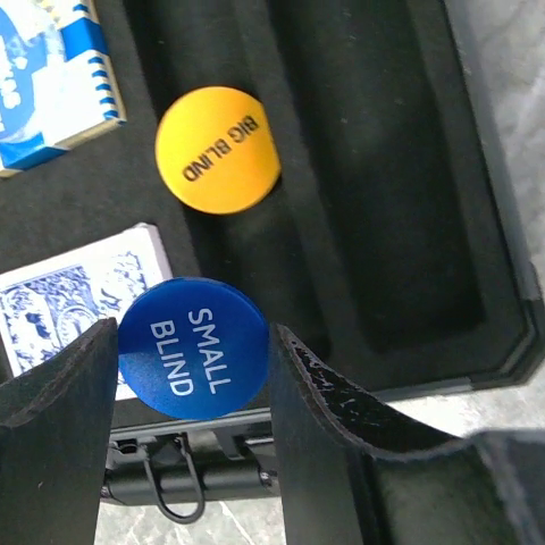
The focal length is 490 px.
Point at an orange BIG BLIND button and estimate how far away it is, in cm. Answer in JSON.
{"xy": [219, 167], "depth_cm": 18.4}
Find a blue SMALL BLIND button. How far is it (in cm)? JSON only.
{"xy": [192, 329], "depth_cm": 15.0}
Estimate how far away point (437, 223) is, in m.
0.176
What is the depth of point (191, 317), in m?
0.149
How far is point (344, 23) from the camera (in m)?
0.178
